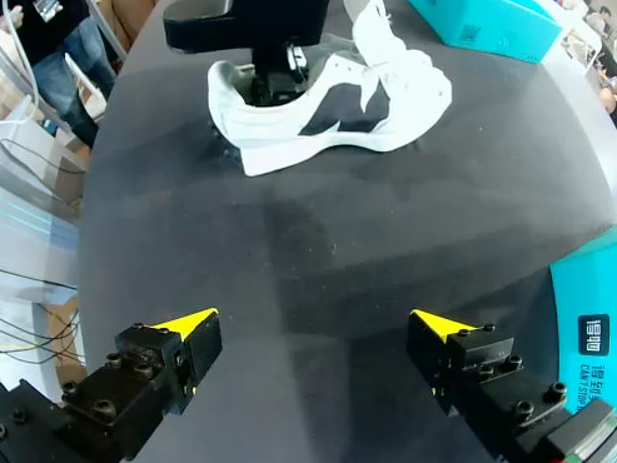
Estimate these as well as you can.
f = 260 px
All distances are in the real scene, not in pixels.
Going straight from the spot at <443, 277> to the spot at <222, 224> covers 24 centimeters.
In this photo, of the spot at <118, 215> and the spot at <263, 40>, the more distant one is the spot at <118, 215>.
The camera depth at the spot at <393, 75> is 22 centimeters.
Comparing the spot at <331, 438> and the spot at <180, 148>, the smaller distance from the camera belongs to the spot at <331, 438>.
The z-distance from the camera to the spot at <443, 277> is 25 centimeters.
The depth of the spot at <222, 224> is 28 centimeters.
